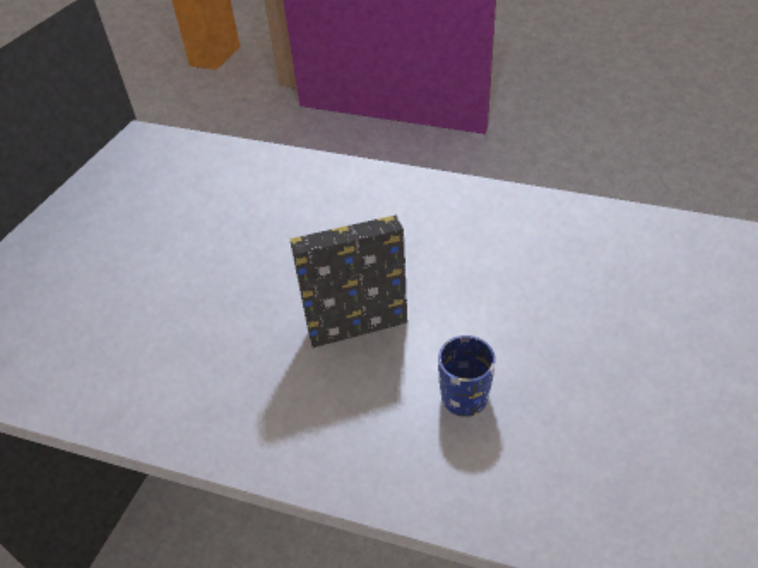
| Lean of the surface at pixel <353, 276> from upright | 0 degrees |
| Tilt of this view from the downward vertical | 44 degrees |
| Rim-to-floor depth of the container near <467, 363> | 3 inches |
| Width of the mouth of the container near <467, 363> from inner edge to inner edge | 3 inches |
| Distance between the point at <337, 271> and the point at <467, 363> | 9 inches |
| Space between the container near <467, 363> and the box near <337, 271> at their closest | 5 inches |
